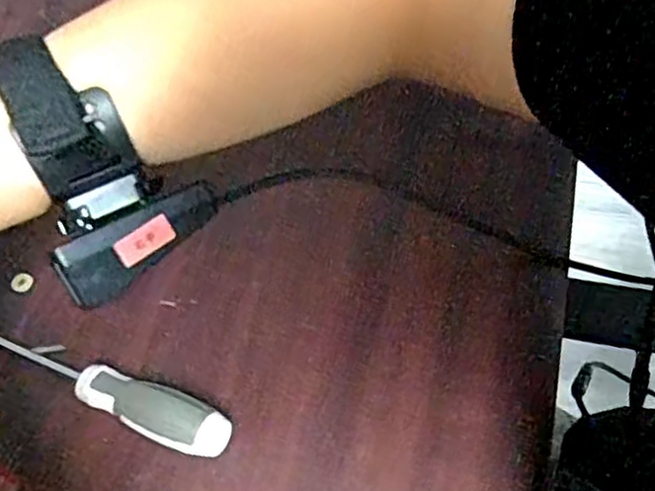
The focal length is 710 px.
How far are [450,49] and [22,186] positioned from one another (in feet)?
0.579

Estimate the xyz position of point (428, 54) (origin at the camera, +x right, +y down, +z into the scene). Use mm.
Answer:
(43, -81, 304)

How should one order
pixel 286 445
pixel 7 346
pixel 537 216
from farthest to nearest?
pixel 7 346 → pixel 286 445 → pixel 537 216

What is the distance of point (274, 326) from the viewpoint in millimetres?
424

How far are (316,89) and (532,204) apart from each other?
0.121m

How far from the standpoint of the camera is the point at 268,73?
321 mm

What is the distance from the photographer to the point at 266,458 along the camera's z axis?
38.7 centimetres

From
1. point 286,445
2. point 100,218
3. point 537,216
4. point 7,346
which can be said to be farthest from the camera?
point 7,346

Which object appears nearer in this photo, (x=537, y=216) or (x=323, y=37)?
(x=323, y=37)

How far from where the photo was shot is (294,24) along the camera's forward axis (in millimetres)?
309

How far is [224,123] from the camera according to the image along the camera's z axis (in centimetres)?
33.0

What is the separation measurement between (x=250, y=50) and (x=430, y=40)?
7.8cm

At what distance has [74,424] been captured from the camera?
413 mm

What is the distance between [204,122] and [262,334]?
144 mm

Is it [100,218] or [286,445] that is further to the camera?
[286,445]

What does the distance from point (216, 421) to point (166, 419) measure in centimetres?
2.6

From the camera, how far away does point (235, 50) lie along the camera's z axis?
31.6 centimetres

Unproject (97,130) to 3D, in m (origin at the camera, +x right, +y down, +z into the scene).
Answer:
(-0.085, -0.042, 0.276)

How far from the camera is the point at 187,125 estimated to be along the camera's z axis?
0.329 meters

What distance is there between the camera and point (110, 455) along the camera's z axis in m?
0.399

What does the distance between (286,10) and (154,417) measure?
218 mm

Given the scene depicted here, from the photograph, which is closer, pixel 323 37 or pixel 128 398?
pixel 323 37

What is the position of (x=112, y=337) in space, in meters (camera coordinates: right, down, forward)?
(-0.129, 0.056, 0.443)
